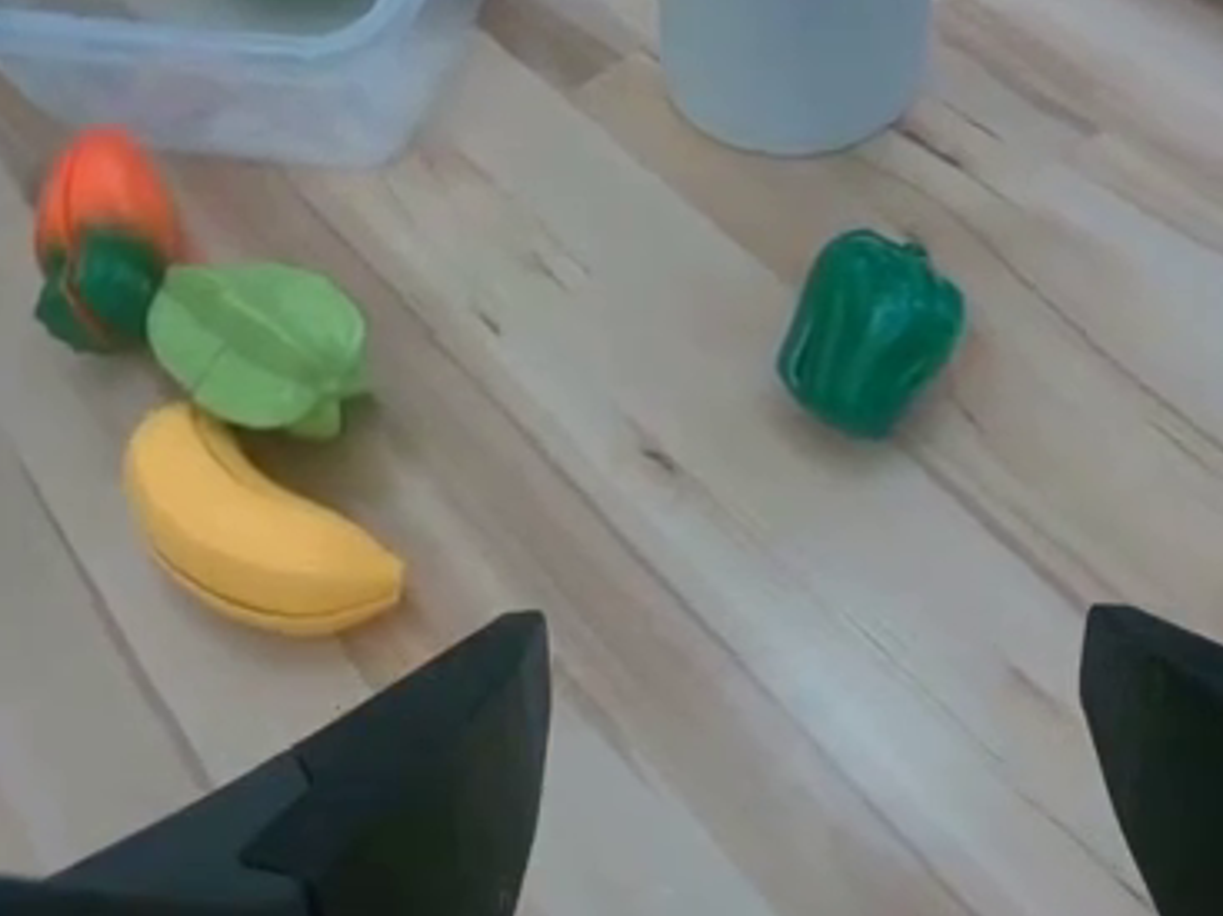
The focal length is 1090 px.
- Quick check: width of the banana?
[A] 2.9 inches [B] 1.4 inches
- B
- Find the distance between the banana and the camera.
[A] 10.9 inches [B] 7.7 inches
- A
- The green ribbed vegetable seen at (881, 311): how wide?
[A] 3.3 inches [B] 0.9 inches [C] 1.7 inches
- C
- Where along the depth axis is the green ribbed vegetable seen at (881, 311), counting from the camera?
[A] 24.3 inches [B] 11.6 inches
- B
